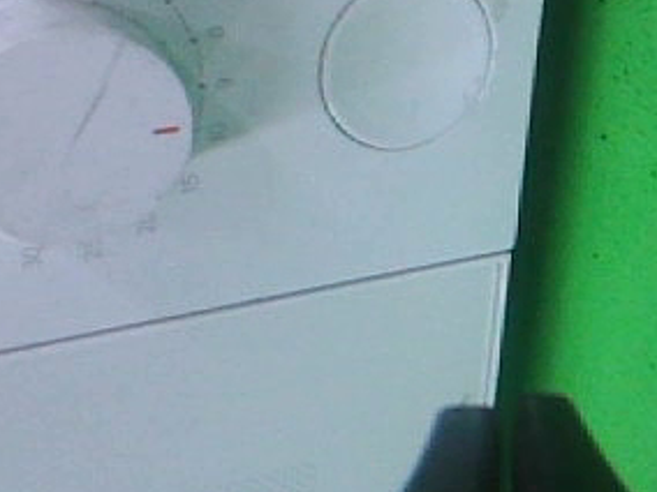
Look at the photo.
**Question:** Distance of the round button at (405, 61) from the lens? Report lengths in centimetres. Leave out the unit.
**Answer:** 21.3

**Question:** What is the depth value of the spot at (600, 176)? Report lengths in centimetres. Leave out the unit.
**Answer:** 23.1

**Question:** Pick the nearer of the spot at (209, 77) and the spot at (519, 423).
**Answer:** spot at (519, 423)

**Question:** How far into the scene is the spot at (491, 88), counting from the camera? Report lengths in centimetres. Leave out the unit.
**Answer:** 22.2

